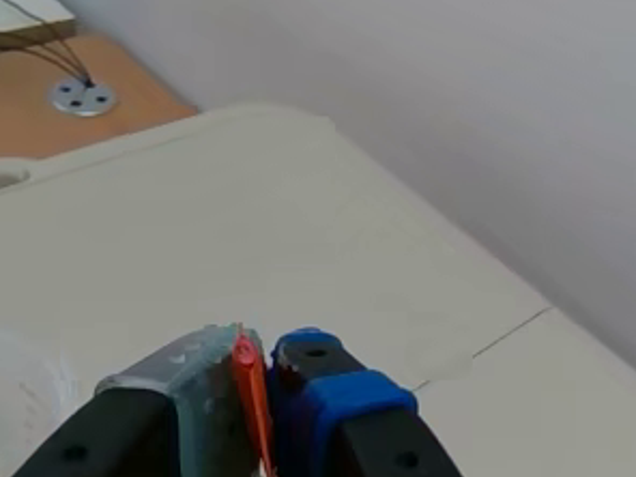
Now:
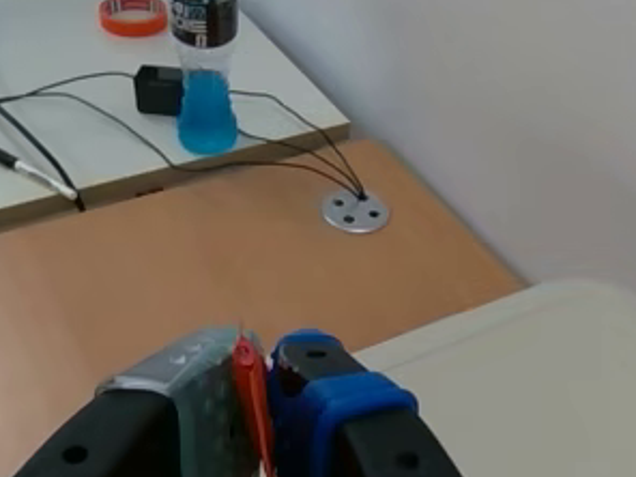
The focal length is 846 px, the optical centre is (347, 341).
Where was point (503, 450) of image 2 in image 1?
[188, 228]
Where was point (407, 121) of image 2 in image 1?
[128, 11]
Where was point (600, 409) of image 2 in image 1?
[275, 198]
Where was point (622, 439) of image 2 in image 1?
[292, 219]
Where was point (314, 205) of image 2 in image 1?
[41, 91]
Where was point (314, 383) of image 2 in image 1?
on the gripper
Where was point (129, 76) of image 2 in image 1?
out of view
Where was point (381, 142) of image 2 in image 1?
[107, 37]
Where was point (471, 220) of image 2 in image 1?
[195, 102]
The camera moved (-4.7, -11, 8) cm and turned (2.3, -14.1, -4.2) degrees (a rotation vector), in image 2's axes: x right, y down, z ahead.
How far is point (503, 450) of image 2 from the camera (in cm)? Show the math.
Same point in image 1: (188, 228)
Lens distortion: small
Corrected for the turn = (188, 228) rotated by (-2.3, 14.1, 4.2) degrees = (405, 260)
Disparity in y = 260 - 450 = -190 px
Pixels from centre = 260 - 341 = -81 px
Depth = (focal length * move down - pixels from centre * move ahead) / disparity = (846 * (-11) - (-81) * 8) / (-190) = (-9306 - (-648)) / (-190) = -8658 / (-190) = 45.6 cm
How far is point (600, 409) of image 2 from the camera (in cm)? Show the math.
Same point in image 1: (275, 198)
Lens distortion: small
Corrected for the turn = (275, 198) rotated by (-2.3, 14.1, 4.2) degrees = (494, 234)
Disparity in y = 234 - 409 = -175 px
Pixels from centre = 234 - 341 = -107 px
Depth = (focal length * move down - pixels from centre * move ahead) / disparity = (846 * (-11) - (-107) * 8) / (-175) = (-9306 - (-856)) / (-175) = -8450 / (-175) = 48.3 cm
